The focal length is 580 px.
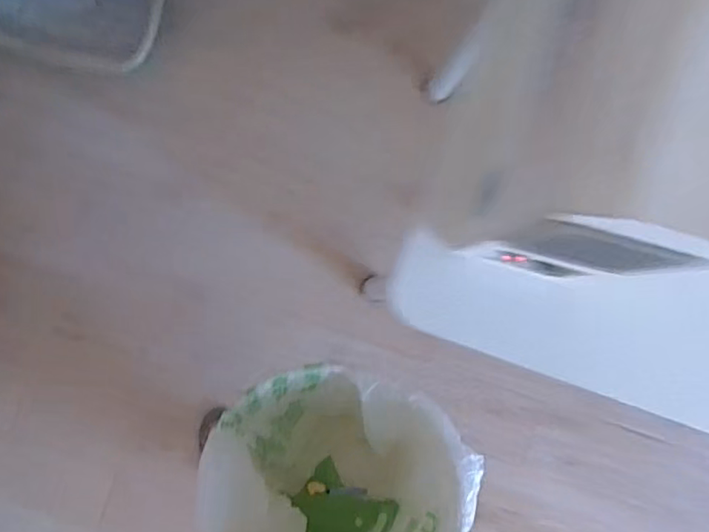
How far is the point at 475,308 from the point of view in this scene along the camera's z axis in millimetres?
522

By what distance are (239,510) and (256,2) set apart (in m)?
0.985

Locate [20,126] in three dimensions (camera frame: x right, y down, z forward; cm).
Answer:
(-72.4, -30.1, 118.8)

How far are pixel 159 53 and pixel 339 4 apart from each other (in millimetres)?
376

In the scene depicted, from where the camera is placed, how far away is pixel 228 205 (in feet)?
4.048

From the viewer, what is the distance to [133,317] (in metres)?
1.203

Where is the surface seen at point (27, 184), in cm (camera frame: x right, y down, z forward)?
(-74.6, -18.6, 123.7)

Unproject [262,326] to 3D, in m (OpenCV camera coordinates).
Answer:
(-0.214, 0.142, 1.287)

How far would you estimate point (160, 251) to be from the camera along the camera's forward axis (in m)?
1.198

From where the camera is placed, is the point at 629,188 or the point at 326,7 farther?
the point at 326,7

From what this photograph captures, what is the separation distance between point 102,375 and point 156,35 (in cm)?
71.3

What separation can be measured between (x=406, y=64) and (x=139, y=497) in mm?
1126

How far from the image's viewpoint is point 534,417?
130.8 centimetres

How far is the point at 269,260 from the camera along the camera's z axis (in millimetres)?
1283

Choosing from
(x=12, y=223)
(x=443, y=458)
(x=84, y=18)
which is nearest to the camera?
(x=443, y=458)

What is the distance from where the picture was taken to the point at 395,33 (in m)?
1.289

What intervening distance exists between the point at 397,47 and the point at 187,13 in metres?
0.438

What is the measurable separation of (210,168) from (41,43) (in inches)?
16.02

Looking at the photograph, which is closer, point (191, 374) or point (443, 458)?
point (443, 458)

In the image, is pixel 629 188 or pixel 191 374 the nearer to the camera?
pixel 629 188

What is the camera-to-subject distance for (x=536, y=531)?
49.91 inches

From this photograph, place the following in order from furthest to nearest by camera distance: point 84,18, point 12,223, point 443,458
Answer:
point 12,223
point 84,18
point 443,458

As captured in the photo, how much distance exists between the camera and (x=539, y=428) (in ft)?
4.300
